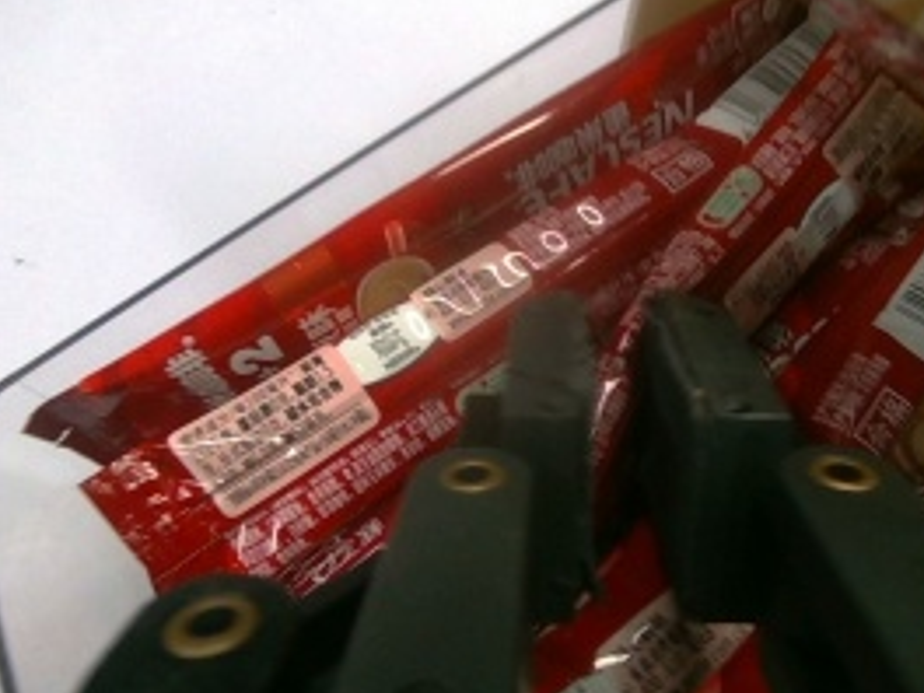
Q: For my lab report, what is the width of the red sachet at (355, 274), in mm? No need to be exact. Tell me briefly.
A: My estimate is 13 mm.
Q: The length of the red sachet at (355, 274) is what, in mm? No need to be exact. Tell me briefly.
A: It measures roughly 138 mm.
